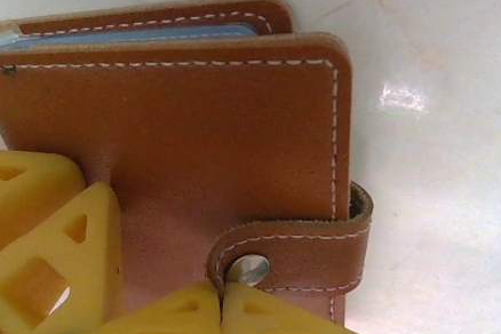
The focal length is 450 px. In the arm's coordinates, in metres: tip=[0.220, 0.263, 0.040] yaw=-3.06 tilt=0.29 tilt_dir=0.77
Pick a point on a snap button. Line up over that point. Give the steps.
Snap button: pixel (251, 268)
Spot straight below the gripper: (248, 208)
Gap right in the picture ~ 0.005 m
Gap up in the picture ~ 0.008 m, ignoring height (the point only appears below the landing spot because of the viewpoint)
Picture right, in the arm's axes = (cos(yaw), sin(yaw)) = (cos(-3.06), sin(-3.06)) = (-0.997, -0.082)
Picture up, in the arm's axes = (-sin(yaw), cos(yaw)) = (0.082, -0.997)
Move = gap right * picture right + gap up * picture up = 0.005 * (-0.997, -0.082) + 0.008 * (0.082, -0.997) = (-0.004, -0.008) m
Goal = tip + move = (0.220, 0.263) + (-0.004, -0.008) = (0.216, 0.255) m
Length of the move = sqrt((-0.004)**2 + (-0.008)**2) = 0.009 m
Lined up already (within 0.02 m)? 0.009 < 0.02, so yes
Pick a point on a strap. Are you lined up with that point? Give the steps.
Strap: pixel (311, 248)
Spot straight below the gripper: (248, 208)
Gap right in the picture ~ 0.016 m
Gap up in the picture ~ 0.013 m, ignoring height (the point only appears below the landing spot because of the viewpoint)
Picture right, in the arm's axes = (cos(yaw), sin(yaw)) = (cos(-3.06), sin(-3.06)) = (-0.997, -0.082)
Picture up, in the arm's axes = (-sin(yaw), cos(yaw)) = (0.082, -0.997)
Move = gap right * picture right + gap up * picture up = 0.016 * (-0.997, -0.082) + 0.013 * (0.082, -0.997) = (-0.015, -0.014) m
Goal = tip + move = (0.220, 0.263) + (-0.015, -0.014) = (0.205, 0.249) m
Length of the move = sqrt((-0.015)**2 + (-0.014)**2) = 0.021 m
Lined up (within 0.02 m)? 0.021 >= 0.02, so no
